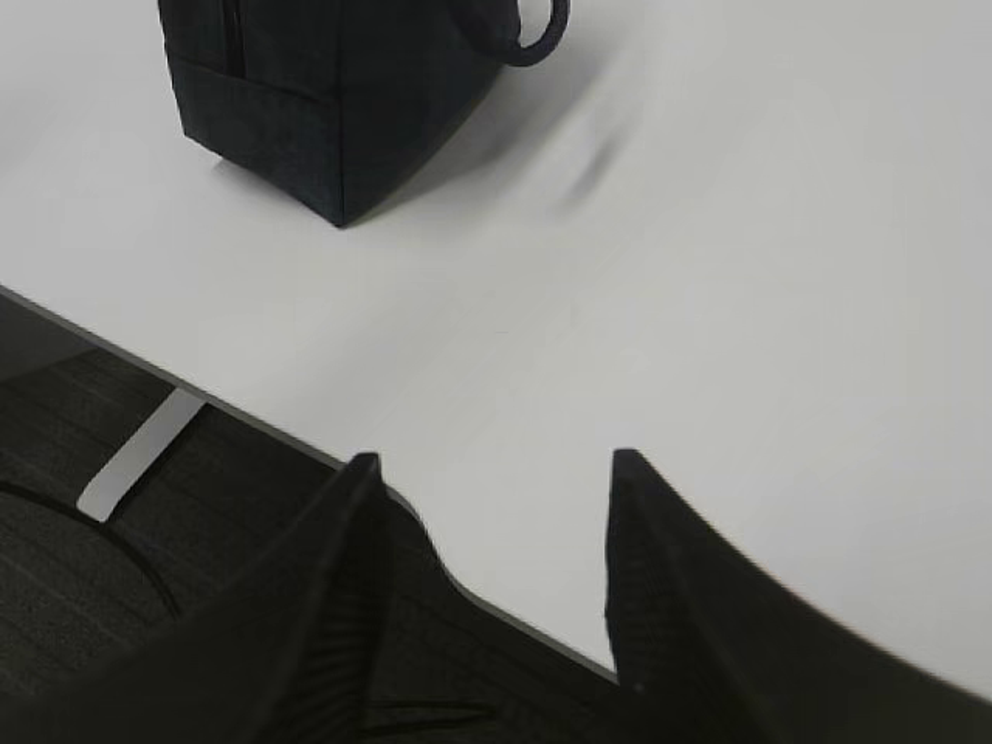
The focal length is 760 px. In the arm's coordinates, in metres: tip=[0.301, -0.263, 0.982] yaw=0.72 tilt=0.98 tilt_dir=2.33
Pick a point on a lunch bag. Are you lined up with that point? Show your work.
Lunch bag: at (334, 86)
Spot straight below the gripper: (510, 691)
Offset right in the picture ≈ -0.081 m
Offset up in the picture ≈ 0.268 m
Picture right, in the arm's axes = (cos(yaw), sin(yaw)) = (cos(0.72), sin(0.72)) = (0.752, 0.659)
Picture up, in the arm's axes = (-sin(yaw), cos(yaw)) = (-0.659, 0.752)
Move = offset right × picture right + offset up × picture up = -0.081 × (0.752, 0.659) + 0.268 × (-0.659, 0.752) = (-0.238, 0.148) m
New position = tip + move = (0.301, -0.263) + (-0.238, 0.148) = (0.063, -0.115) m
Distance to move = √((-0.238)² + 0.148²) = 0.280 m
Lined up (within 0.02 m)? 0.280 ≥ 0.02, so no
